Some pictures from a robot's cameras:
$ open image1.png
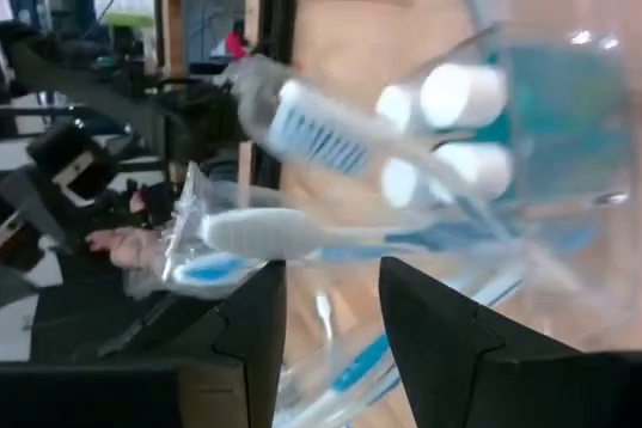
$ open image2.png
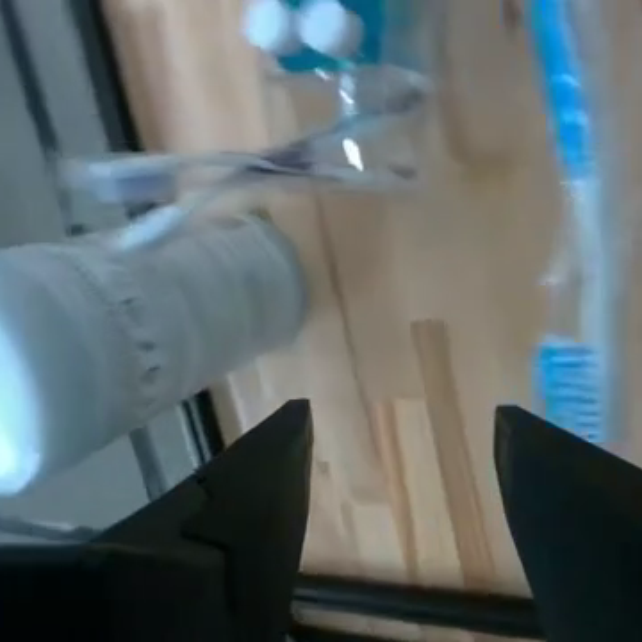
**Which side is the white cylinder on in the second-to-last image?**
Right.

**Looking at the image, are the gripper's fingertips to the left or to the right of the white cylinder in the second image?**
Right.

